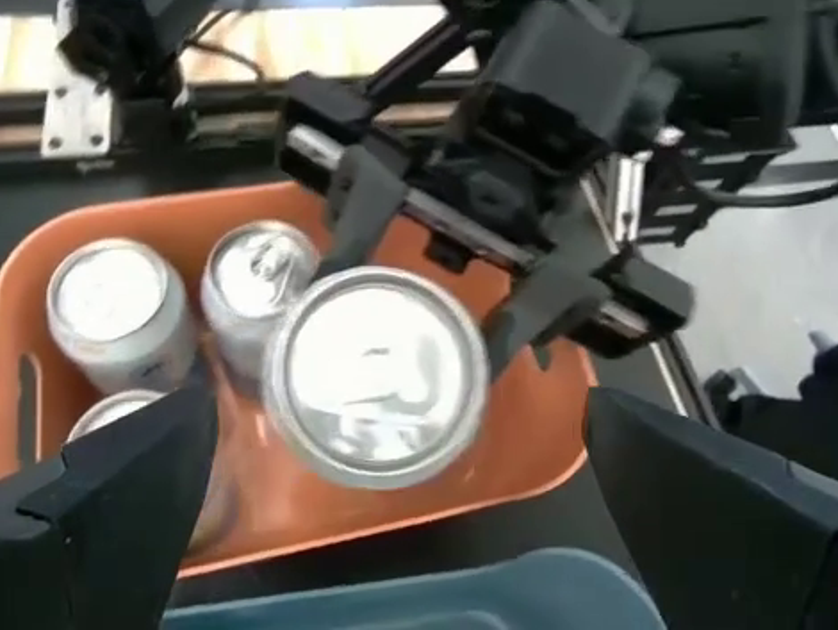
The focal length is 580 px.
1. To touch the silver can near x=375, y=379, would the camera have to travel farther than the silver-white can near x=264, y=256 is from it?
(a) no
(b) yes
(a)
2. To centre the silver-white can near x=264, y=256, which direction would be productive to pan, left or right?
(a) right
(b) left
(b)
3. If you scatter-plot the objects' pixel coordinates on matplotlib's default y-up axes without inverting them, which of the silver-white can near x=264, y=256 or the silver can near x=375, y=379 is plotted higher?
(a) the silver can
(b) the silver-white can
(a)
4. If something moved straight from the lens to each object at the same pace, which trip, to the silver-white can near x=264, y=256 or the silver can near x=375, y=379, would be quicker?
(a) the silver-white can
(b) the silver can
(b)
